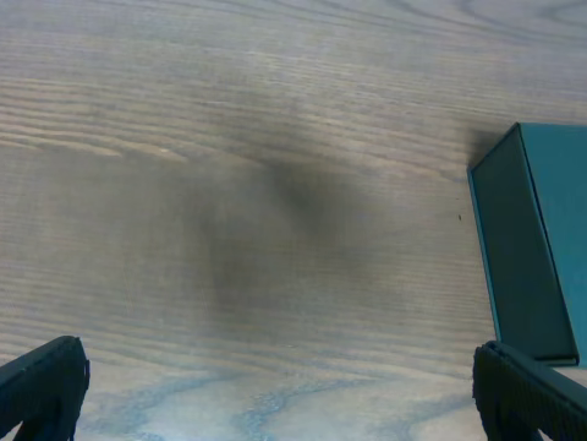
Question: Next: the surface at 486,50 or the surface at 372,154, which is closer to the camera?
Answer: the surface at 372,154

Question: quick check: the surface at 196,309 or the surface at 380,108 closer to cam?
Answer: the surface at 196,309

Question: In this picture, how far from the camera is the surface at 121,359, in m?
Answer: around 0.298 m

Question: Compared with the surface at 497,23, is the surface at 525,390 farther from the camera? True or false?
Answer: false

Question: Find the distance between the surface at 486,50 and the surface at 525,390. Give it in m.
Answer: around 0.471 m

